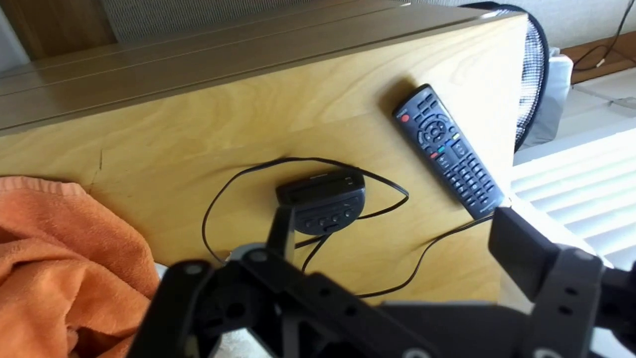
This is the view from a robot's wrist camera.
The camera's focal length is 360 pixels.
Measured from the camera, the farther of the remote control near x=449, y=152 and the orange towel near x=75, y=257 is the remote control.
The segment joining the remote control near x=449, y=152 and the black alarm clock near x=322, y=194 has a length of 15.5 centimeters.
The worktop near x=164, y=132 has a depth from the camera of 35.9 centimeters.
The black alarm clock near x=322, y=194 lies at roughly 40.0 centimeters from the camera.
